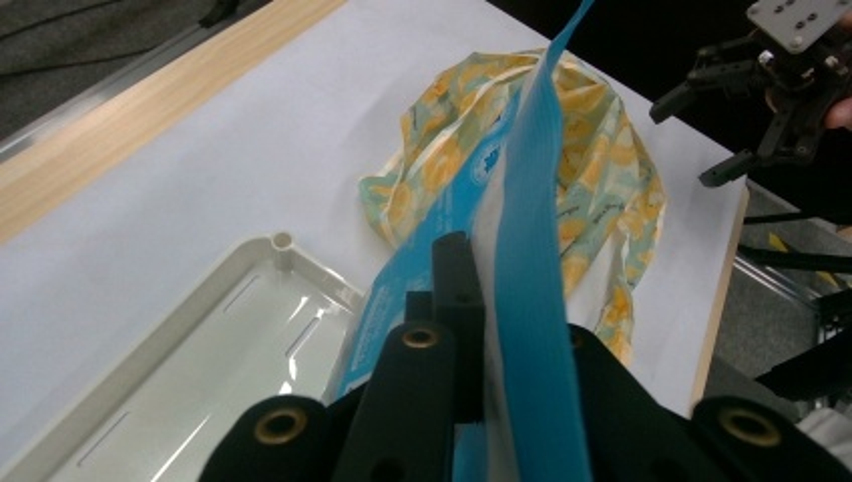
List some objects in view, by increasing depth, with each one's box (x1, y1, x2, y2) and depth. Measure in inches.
white plastic tray: [6, 233, 362, 482]; 12.6 in
yellow patterned plastic bag: [360, 52, 665, 364]; 14.0 in

